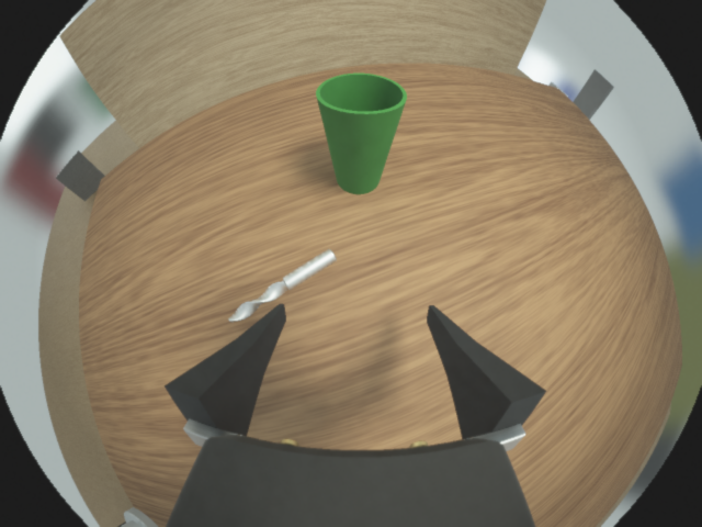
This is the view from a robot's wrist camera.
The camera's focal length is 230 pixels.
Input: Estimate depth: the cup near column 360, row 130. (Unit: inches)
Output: About 5.5 inches
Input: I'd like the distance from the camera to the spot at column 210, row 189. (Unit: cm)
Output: About 23.6 centimetres
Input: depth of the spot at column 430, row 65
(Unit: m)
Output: About 0.350 metres
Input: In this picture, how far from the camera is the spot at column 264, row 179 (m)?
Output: About 0.238 metres
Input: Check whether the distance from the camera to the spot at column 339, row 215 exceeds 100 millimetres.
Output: Yes
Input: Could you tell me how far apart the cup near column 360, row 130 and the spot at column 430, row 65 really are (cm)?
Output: About 43.1 centimetres
